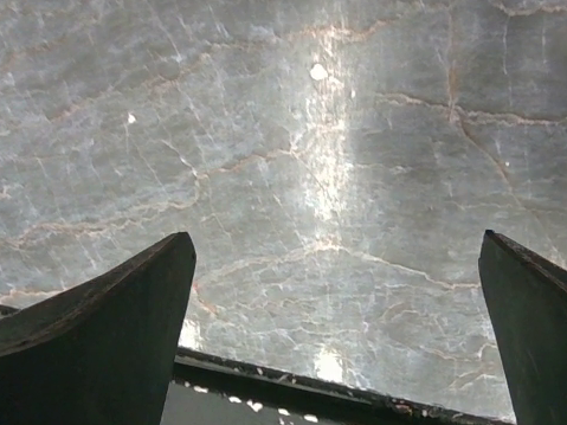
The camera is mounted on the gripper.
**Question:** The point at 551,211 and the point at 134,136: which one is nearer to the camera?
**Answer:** point at 551,211

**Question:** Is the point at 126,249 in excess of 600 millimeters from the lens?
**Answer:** no

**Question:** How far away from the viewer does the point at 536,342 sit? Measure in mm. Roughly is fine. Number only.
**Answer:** 103

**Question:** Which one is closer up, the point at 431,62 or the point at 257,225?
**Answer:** point at 431,62

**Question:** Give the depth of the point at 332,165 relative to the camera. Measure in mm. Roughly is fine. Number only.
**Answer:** 217

